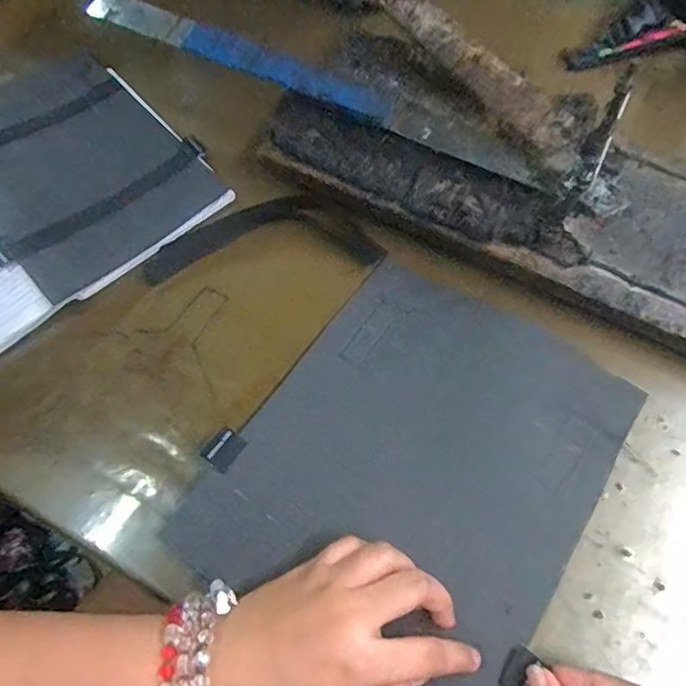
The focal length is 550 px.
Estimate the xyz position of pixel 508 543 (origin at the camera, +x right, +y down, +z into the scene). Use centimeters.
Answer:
(10.2, 12.4, 33.8)

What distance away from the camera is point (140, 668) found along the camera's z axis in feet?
0.921

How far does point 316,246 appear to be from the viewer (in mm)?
435

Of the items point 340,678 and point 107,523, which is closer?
point 340,678

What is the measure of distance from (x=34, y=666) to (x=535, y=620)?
26.7cm

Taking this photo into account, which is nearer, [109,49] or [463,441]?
[463,441]

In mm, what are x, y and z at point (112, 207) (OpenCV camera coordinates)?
(-190, -112, 451)

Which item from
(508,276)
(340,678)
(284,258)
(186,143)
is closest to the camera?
(340,678)

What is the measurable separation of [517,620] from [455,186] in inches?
11.42

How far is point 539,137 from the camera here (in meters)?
0.369

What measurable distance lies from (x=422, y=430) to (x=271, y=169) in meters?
0.238

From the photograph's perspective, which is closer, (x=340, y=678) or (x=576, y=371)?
(x=340, y=678)

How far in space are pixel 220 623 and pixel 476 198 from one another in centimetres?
32.0

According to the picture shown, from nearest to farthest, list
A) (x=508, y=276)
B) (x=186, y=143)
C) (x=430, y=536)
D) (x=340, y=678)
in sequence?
(x=340, y=678), (x=430, y=536), (x=508, y=276), (x=186, y=143)

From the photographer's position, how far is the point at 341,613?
280mm

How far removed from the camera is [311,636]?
0.276m

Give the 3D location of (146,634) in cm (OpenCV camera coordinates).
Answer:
(-10.4, 15.4, 28.9)

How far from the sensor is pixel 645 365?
0.368m

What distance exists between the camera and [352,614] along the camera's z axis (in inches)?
10.96

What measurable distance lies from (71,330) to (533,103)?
1.224ft

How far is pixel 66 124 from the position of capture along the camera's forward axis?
1.642 feet

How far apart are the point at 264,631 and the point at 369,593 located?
58 millimetres

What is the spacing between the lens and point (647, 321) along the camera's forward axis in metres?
0.363
